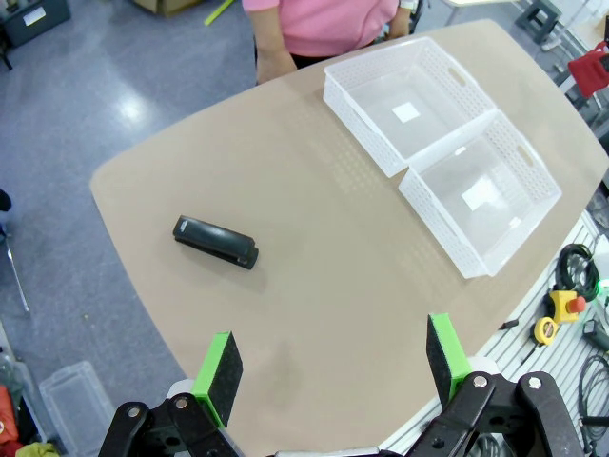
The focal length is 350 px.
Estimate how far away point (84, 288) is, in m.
1.248
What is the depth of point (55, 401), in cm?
105.5
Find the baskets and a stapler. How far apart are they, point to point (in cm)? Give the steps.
Baskets: pixel (447, 229), depth: about 50.0 cm
Stapler: pixel (215, 241), depth: about 43.4 cm
Gap in the image plane: about 33.4 cm
Depth gap = 50.0 - 43.4 = 6.6 cm
Distance = sqrt(gap in the image plane^2 + depth gap^2) = sqrt(33.4^2 + 6.6^2) = 34.0 cm
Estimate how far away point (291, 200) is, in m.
0.528
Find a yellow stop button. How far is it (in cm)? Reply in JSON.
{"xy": [561, 310], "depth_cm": 63.9}
